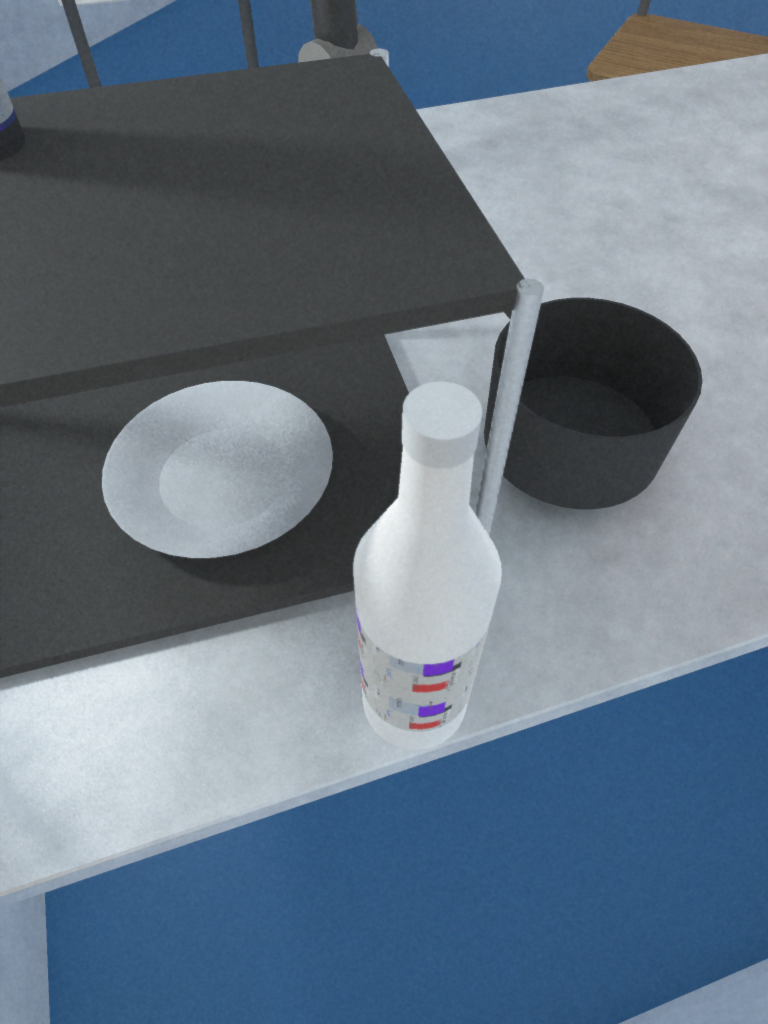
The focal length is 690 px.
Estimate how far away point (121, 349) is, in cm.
32.8
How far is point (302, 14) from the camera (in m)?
3.075
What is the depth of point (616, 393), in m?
0.681
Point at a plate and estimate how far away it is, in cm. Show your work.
Location: (217, 469)
Opposite edges: (102, 488), (331, 450)
Apparent size = √((331 - 102)² + (488 - 450)²) = 232 px
Physical size ≈ 19.2 cm
Distance from the camera = focal length × physical size / apparent size = 690 × 19.2 / 232 = 57.1 cm
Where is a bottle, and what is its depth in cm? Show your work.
Location: (426, 578)
Opposite edges: (353, 570), (499, 561)
Apparent size = √((499 - 353)² + (570 - 561)²) = 146 px
Physical size ≈ 7.3 cm
Distance from the camera = focal length × physical size / apparent size = 690 × 7.3 / 146 = 34.5 cm
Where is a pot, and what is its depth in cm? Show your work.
Location: (596, 393)
Opposite edges: (585, 508), (630, 306)
Apparent size = √((630 - 585)² + (508 - 306)²) = 207 px
Physical size ≈ 18.7 cm
Distance from the camera = focal length × physical size / apparent size = 690 × 18.7 / 207 = 62.3 cm
